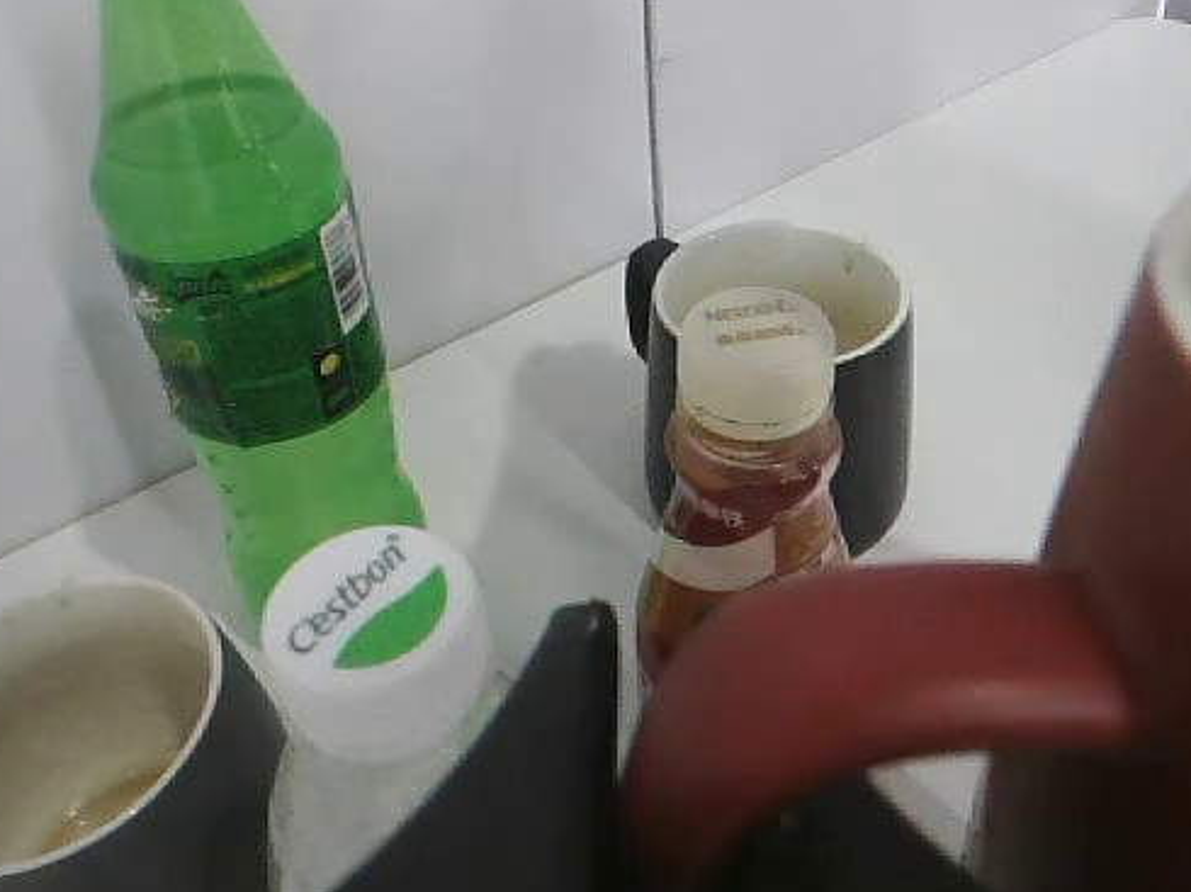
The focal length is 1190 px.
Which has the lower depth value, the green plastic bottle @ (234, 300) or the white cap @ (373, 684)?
the white cap
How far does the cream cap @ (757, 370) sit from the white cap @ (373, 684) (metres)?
0.102 m
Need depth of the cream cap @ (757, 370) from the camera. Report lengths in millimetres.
235 mm
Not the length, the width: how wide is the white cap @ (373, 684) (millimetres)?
31 mm
